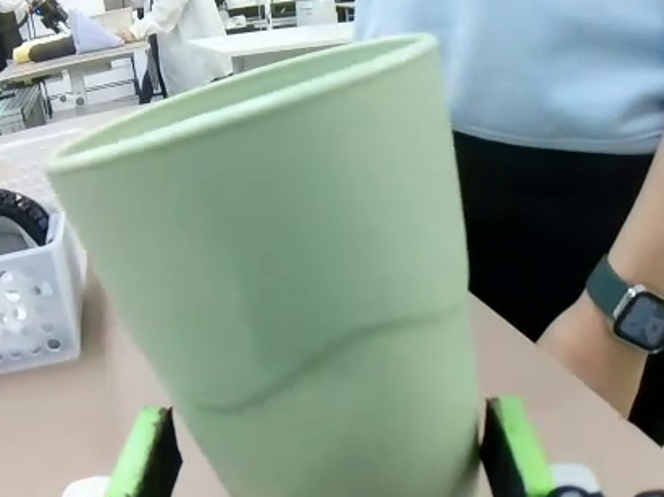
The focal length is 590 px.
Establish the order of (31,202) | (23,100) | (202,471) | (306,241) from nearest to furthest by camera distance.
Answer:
1. (306,241)
2. (202,471)
3. (31,202)
4. (23,100)

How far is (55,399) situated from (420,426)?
0.773ft

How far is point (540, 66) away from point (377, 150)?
0.301 metres

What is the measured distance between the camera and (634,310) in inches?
11.77

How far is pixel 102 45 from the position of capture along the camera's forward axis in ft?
6.604

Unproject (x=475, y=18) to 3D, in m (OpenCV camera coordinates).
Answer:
(0.096, -0.151, 0.355)

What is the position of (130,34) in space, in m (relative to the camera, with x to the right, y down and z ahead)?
(-0.780, -0.834, 2.060)

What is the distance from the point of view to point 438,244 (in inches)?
4.02

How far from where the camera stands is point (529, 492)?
104mm

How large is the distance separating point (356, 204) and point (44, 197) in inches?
19.91

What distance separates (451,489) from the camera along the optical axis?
0.128m

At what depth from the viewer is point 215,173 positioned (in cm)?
8.1

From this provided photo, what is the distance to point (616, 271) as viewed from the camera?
0.317 metres

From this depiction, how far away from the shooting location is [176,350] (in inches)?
3.96

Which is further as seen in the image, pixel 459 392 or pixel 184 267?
pixel 459 392

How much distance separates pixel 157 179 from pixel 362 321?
0.041 meters

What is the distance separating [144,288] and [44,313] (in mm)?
237

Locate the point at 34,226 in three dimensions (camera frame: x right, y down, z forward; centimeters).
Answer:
(-17.5, -1.2, 31.1)

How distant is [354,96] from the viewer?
0.082 m

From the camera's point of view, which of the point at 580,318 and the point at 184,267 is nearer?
the point at 184,267

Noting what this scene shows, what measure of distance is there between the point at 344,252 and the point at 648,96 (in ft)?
1.017

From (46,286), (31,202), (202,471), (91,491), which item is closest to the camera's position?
(91,491)

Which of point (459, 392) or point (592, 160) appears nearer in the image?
point (459, 392)
